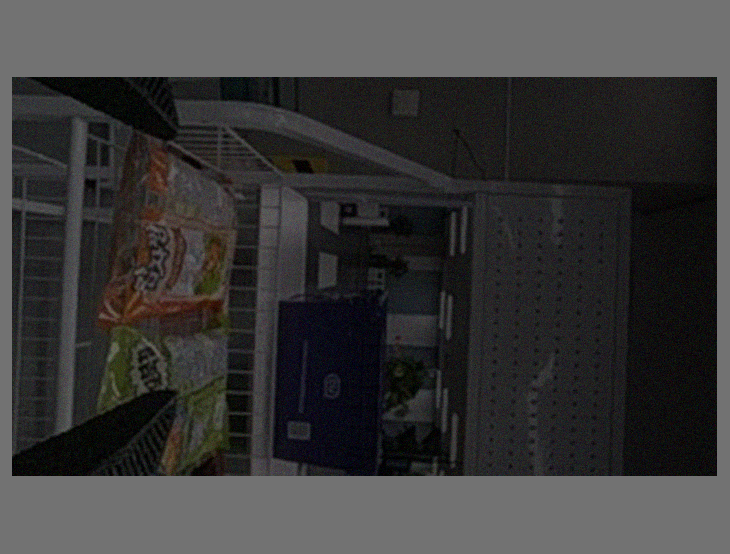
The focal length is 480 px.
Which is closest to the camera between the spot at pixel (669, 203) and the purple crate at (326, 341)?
The purple crate at (326, 341)
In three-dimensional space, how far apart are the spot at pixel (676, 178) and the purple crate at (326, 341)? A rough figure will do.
1.8 metres
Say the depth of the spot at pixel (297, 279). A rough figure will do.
1.6 metres
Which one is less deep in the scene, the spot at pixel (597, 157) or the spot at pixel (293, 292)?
The spot at pixel (293, 292)
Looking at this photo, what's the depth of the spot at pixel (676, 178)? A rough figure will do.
2.1 metres
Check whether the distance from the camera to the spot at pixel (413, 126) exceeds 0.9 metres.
Yep
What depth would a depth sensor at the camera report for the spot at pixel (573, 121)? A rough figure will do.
2.2 metres
